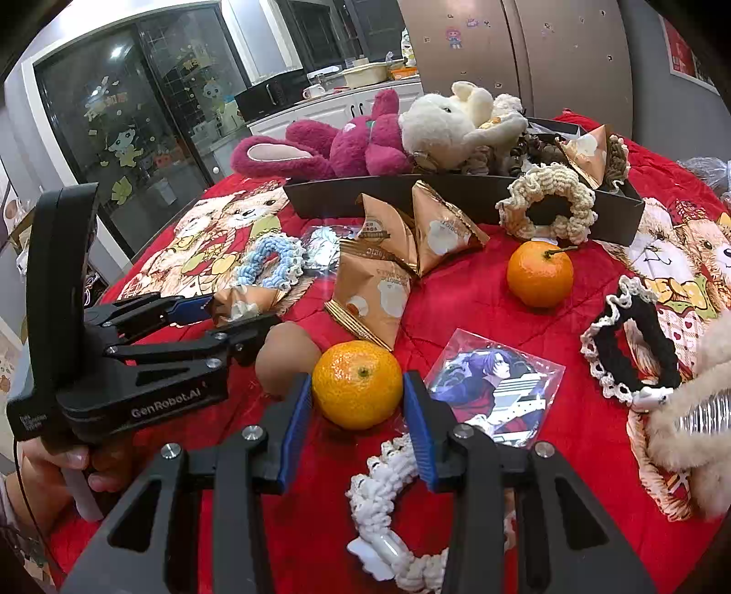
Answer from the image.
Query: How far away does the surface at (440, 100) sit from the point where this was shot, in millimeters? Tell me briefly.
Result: The depth of the surface at (440, 100) is 152 mm.
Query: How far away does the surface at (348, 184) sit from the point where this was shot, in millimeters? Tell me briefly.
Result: The depth of the surface at (348, 184) is 218 mm.
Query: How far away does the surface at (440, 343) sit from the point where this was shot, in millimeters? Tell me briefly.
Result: The depth of the surface at (440, 343) is 139 mm.
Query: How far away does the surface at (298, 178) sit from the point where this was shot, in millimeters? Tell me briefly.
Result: The depth of the surface at (298, 178) is 258 mm.
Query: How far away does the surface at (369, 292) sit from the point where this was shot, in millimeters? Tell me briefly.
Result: The depth of the surface at (369, 292) is 142 mm.
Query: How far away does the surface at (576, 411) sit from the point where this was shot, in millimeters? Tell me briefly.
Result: The depth of the surface at (576, 411) is 91 mm.
